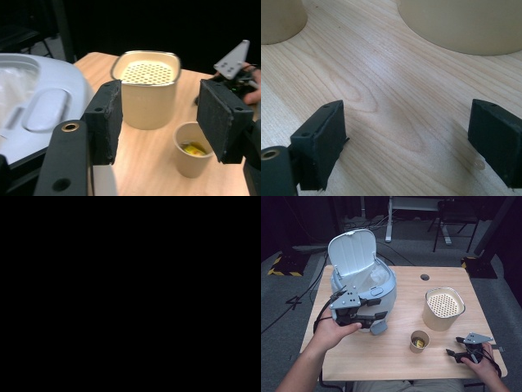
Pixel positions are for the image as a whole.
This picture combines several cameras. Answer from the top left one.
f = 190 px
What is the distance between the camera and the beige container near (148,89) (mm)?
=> That's 343 millimetres.
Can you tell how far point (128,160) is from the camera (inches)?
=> Its depth is about 14.7 inches.
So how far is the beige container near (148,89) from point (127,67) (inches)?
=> About 4.6 inches.
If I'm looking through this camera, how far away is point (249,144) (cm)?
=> Approximately 7.1 centimetres.
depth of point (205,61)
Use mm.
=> Close to 968 millimetres.
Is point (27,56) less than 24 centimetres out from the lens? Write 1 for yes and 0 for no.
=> 1
